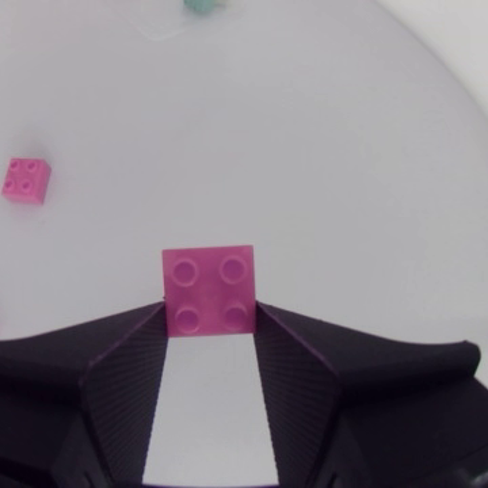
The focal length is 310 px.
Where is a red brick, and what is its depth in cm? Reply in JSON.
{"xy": [206, 288], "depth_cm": 9.7}
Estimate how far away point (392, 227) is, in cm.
26.1
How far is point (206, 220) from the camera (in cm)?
23.2
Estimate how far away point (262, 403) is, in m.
0.204
